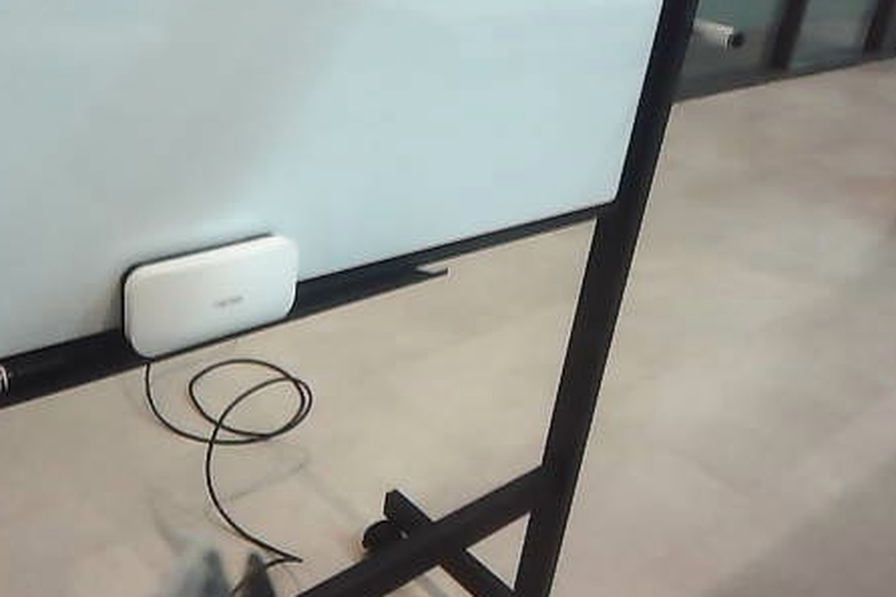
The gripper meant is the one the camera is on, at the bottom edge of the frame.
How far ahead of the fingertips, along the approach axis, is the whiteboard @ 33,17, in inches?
16.5in.

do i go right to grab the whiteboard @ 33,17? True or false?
False.

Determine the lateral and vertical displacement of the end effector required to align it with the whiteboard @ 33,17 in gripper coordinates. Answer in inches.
5.8in to the left, 2.5in down.

